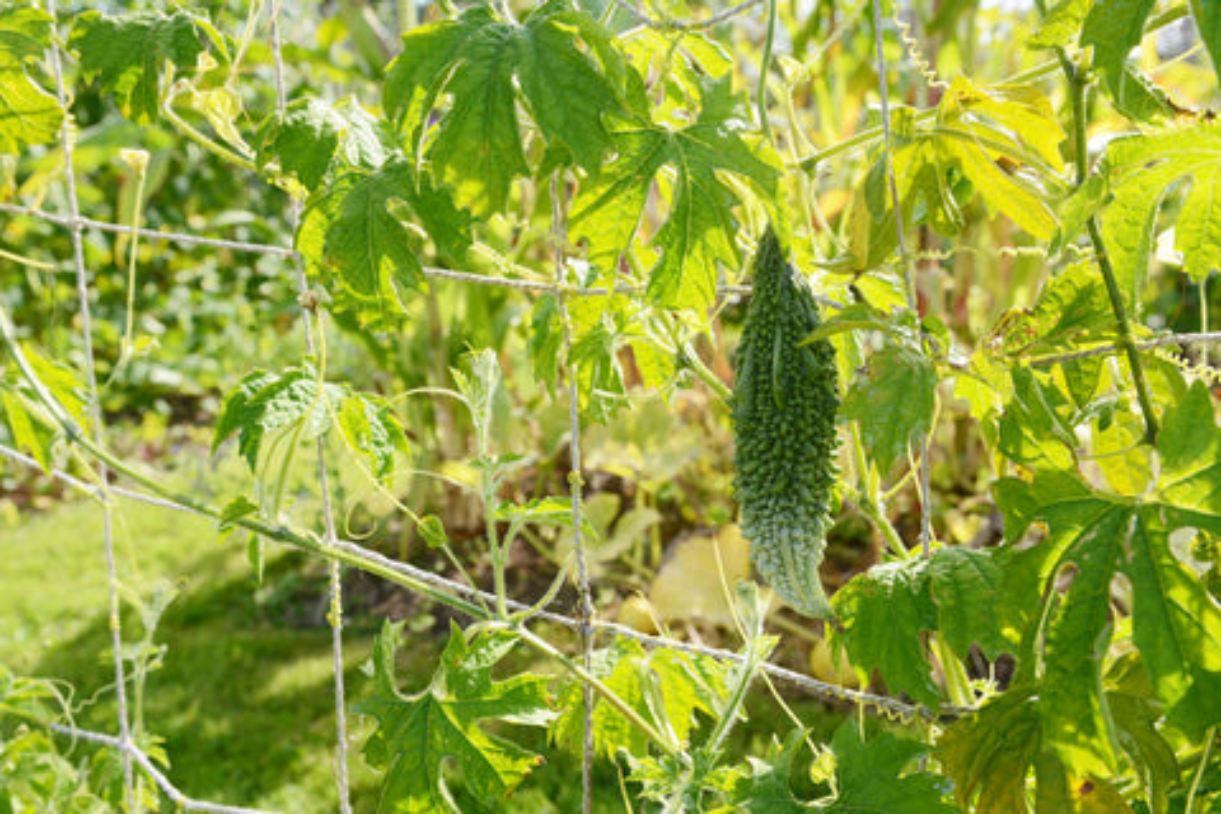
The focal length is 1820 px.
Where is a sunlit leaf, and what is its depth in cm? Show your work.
Pixel: (682, 192)
Edge pixels: (611, 270), (741, 100)
Apparent size = √((741 - 611)² + (270 - 100)²) = 214 px
True size ≈ 9.6 cm
Depth = focal length × true size / apparent size = 1820 × 9.6 / 214 = 81.6 cm
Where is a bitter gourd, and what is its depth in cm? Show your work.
Pixel: (787, 431)
Edge pixels: (772, 232), (797, 609)
Apparent size = √((797 - 772)² + (609 - 232)²) = 378 px
True size ≈ 17.0 cm
Depth = focal length × true size / apparent size = 1820 × 17.0 / 378 = 81.9 cm
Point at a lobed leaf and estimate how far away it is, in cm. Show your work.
Pixel: (136, 54)
Edge pixels: (82, 59), (217, 36)
Apparent size = √((217 - 82)² + (59 - 36)²) = 137 px
True size ≈ 7.0 cm
Depth = focal length × true size / apparent size = 1820 × 7.0 / 137 = 93.0 cm
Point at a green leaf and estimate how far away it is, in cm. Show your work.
Pixel: (1082, 647)
Edge pixels: (1072, 766), (1097, 517)
Apparent size = √((1097 - 1072)² + (766 - 517)²) = 250 px
True size ≈ 10.8 cm
Depth = focal length × true size / apparent size = 1820 × 10.8 / 250 = 78.6 cm
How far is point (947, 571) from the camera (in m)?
0.861
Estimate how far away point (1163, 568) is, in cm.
76.9
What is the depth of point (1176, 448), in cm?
77.2
